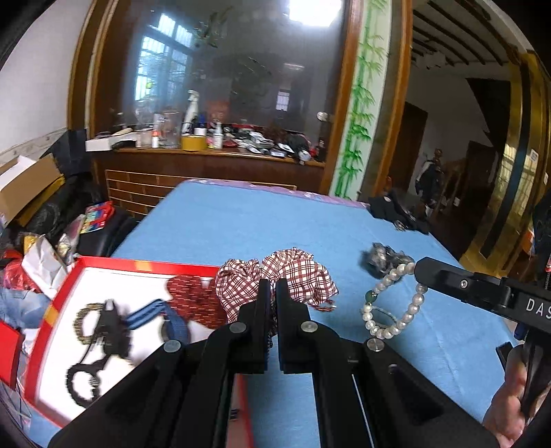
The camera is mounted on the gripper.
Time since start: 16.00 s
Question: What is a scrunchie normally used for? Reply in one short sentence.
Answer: It is used to tie back hair.

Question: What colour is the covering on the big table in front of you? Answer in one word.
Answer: Blue

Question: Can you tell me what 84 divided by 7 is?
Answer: It is 12

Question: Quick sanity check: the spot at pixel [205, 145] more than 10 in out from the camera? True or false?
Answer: True.

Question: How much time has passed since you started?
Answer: 16.00 seconds

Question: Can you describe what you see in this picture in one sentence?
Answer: My black gripper is over a table with a blue cover, near fabric hair accessories and a divided red-and-white box, in a room with a large mirror and floral curtains.

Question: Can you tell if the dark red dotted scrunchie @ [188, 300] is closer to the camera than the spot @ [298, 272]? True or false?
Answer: False.

